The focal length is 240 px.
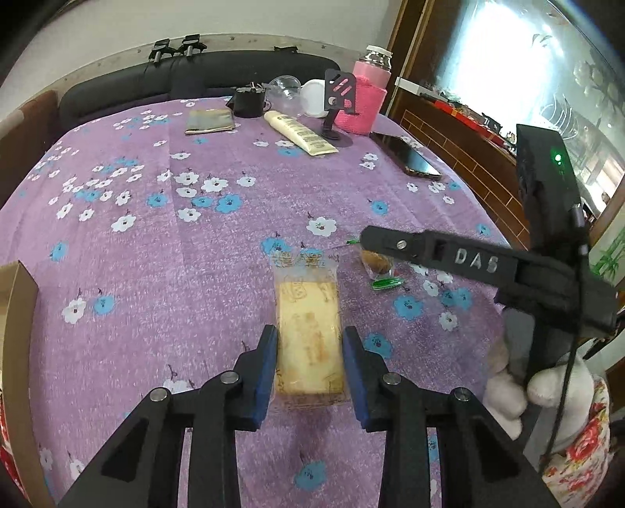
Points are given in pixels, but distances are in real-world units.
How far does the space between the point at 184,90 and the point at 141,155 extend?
1074 mm

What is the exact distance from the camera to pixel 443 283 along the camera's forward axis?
208 mm

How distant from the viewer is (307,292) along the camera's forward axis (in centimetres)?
13.3

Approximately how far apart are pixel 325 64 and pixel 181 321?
1.58 m

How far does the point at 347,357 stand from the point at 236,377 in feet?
0.16

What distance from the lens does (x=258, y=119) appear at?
14.58 inches

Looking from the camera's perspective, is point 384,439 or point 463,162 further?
point 463,162

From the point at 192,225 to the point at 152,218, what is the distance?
44mm

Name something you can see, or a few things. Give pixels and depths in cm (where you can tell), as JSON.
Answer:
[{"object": "cardboard box", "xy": [18, 313]}, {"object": "wrapped cake slice", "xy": [309, 344], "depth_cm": 11.7}, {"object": "counter", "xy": [164, 250], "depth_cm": 16.9}, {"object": "cream tube", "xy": [299, 133], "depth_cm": 31.1}, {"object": "phone", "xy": [406, 156], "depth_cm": 35.7}]

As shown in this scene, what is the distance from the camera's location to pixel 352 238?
0.721 feet

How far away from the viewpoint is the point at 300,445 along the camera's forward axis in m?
0.11

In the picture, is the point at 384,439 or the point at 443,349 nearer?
the point at 384,439

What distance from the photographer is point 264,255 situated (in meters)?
0.19

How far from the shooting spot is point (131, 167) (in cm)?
22.8

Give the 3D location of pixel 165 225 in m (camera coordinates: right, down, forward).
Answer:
(-0.127, -0.040, 0.183)

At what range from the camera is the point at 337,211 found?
0.24 metres

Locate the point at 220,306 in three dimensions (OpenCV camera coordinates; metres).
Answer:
(-0.060, 0.025, 0.154)

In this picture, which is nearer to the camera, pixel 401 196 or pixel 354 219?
pixel 354 219
